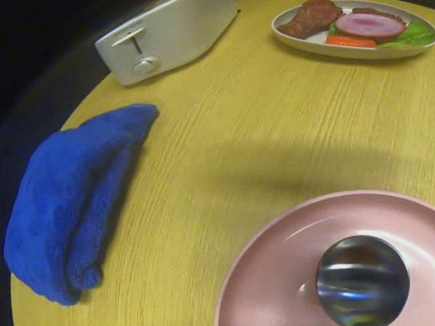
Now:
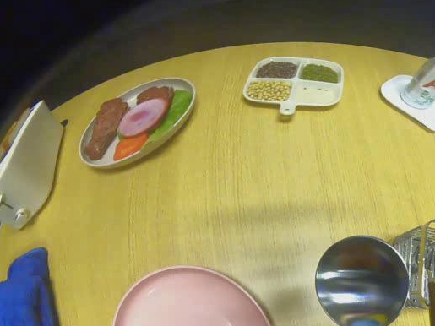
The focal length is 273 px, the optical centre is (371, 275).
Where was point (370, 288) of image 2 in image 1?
moved
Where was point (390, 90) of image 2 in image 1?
out of view
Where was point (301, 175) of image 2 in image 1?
out of view
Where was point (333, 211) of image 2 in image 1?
out of view
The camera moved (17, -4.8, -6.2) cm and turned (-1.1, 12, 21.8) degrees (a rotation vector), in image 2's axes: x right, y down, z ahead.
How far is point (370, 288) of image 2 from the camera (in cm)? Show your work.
In image 1: it moved, so can't triangulate
Estimated depth ≈ 12.9 cm
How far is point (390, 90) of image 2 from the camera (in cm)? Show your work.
In image 1: out of view, so can't triangulate
Estimated depth ≈ 39.2 cm
